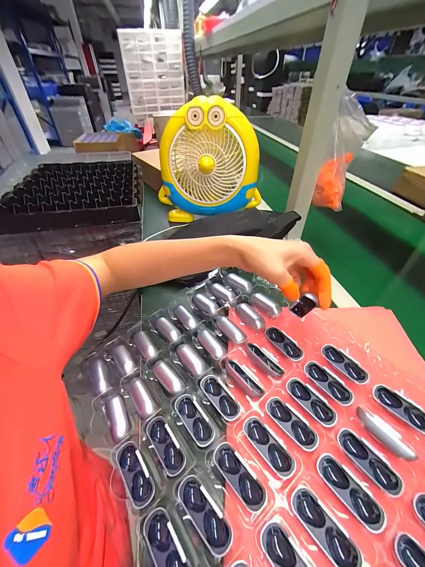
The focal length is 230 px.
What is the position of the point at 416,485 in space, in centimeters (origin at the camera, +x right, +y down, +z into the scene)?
(19.1, 18.9, 21.9)

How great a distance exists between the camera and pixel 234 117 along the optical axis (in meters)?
0.503

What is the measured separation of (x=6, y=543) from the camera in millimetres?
148

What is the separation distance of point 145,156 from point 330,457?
107.6 cm

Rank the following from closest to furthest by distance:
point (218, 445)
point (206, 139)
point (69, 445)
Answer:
point (69, 445) < point (218, 445) < point (206, 139)

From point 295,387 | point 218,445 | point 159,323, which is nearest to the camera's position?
point 218,445

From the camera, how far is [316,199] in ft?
1.667

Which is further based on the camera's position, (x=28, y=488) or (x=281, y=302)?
(x=281, y=302)

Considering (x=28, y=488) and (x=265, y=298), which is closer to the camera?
(x=28, y=488)

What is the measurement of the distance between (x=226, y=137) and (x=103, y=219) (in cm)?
34.5

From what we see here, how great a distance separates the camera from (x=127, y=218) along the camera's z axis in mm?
563

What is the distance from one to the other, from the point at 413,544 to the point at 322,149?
0.532 m

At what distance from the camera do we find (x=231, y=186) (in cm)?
58.6

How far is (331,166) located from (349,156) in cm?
3.6

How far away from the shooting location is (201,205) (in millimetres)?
615

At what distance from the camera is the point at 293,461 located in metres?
0.230

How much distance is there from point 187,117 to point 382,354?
1.840 ft

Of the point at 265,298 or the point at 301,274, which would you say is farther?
the point at 265,298

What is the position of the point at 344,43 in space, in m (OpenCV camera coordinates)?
(0.194, -0.352, 0.344)

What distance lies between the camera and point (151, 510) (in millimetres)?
216

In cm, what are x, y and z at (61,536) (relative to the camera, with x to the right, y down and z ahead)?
(-11.3, 19.0, 17.5)

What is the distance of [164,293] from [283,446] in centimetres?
33.3

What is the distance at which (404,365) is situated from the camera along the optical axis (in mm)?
292
